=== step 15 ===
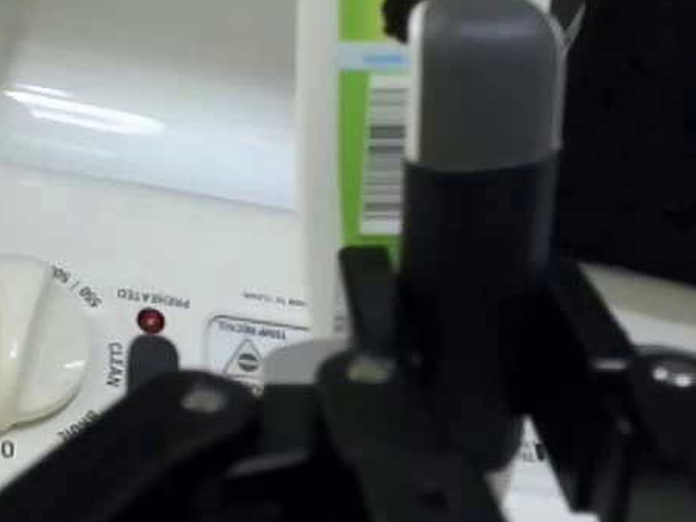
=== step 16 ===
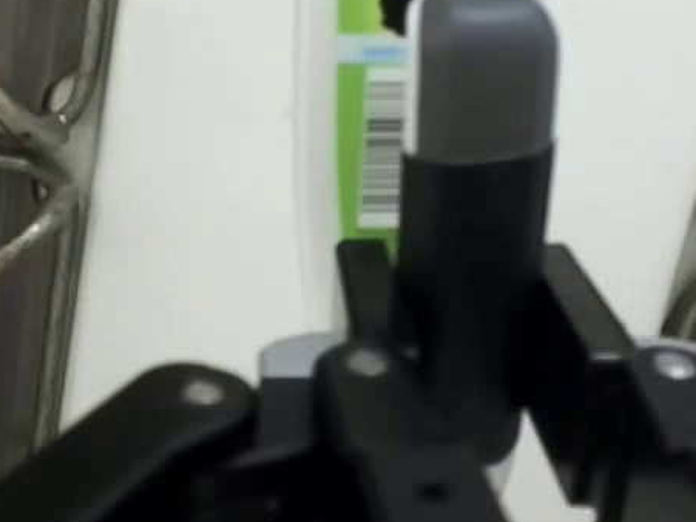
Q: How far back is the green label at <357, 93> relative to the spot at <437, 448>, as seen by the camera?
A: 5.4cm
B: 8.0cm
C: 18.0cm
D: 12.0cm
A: B
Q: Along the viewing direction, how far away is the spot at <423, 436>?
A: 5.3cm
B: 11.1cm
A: B
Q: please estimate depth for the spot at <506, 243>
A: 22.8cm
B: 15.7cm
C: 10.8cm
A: B
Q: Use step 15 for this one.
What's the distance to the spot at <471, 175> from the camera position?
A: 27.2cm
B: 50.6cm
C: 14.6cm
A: C
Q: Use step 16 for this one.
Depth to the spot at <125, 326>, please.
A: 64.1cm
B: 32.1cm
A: B
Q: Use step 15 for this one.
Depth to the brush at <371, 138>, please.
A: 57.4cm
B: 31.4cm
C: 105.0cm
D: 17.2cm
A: D
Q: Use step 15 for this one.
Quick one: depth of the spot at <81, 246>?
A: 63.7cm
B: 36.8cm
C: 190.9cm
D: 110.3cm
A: B
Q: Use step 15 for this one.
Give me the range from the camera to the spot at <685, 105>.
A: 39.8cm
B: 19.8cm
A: A
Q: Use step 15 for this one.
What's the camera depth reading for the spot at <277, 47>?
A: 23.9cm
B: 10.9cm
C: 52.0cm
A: C
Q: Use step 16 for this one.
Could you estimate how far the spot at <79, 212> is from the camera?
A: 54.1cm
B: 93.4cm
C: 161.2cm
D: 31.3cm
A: D
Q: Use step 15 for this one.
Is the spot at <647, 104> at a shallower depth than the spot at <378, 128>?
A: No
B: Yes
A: A
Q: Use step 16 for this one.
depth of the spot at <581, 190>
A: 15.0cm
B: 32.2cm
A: B
